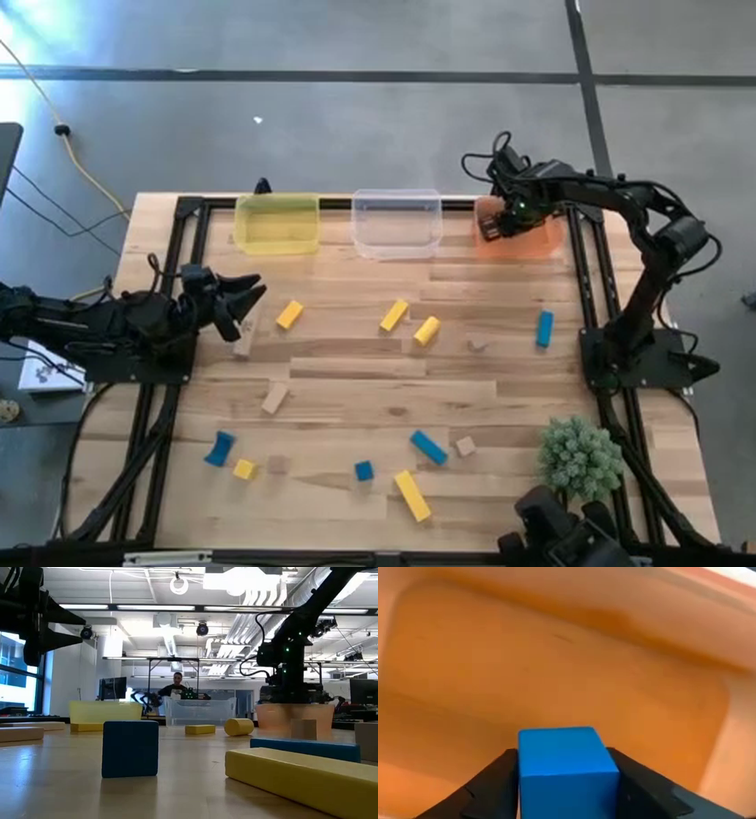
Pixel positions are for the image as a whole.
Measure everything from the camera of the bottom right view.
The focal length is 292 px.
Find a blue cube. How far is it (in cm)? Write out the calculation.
Position in the image: (565, 783)
Edge pixels: (518, 789), (617, 786)
Apparent size = √((617 − 518)² + (789 − 786)²) = 99 px
Actual size ≈ 2.9 cm
Distance = focal length × actual size / apparent size = 292 × 2.9 / 99 = 8.6 cm
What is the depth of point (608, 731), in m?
0.143
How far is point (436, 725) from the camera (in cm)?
13.4
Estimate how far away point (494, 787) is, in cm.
7.5
